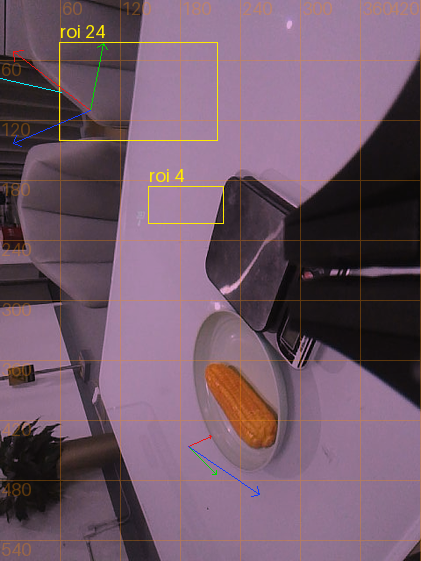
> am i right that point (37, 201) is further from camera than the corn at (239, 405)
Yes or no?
yes
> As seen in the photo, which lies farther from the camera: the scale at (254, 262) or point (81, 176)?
point (81, 176)
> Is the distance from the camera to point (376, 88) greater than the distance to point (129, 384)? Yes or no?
no
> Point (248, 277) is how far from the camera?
47.2 centimeters
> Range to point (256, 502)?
55.9 centimeters
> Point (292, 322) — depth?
11.9 centimeters
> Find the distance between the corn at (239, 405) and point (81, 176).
85.5 centimeters
